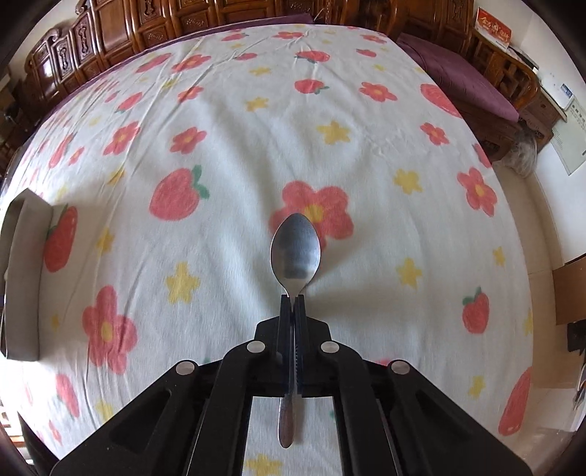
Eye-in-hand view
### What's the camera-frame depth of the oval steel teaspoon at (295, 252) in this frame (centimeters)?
about 13.5 centimeters

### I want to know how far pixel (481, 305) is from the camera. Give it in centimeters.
about 12.5 centimeters

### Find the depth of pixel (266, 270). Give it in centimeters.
about 13.7 centimeters

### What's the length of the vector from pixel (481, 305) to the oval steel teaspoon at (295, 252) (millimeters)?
about 152 millimeters

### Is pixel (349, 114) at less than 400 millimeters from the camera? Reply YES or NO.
YES

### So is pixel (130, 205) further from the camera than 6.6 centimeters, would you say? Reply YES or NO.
YES

